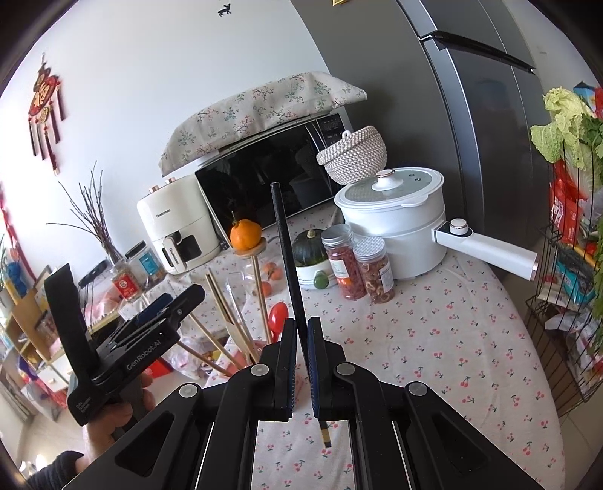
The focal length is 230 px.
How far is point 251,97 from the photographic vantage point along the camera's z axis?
0.473 m

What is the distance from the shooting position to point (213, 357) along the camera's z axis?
29.58 inches

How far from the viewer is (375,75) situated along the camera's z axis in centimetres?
52.3

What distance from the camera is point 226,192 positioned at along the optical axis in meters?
0.584

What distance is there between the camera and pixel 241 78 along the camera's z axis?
0.682 metres

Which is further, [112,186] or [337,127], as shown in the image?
[112,186]

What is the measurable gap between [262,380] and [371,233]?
37.0 centimetres

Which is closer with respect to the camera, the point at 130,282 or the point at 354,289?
the point at 354,289

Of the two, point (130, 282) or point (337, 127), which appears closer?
point (337, 127)

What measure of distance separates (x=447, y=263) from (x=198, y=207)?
70.9 cm

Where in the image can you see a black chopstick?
[286,249]

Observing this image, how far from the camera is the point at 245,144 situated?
1.780 ft

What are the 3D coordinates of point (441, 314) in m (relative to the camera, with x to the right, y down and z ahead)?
(0.237, 0.084, 0.343)

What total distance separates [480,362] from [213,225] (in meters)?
0.789

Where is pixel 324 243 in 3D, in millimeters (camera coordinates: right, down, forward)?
(38, -40, 414)

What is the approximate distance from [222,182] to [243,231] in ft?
0.560

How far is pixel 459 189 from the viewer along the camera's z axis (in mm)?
497

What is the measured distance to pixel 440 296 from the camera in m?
0.374
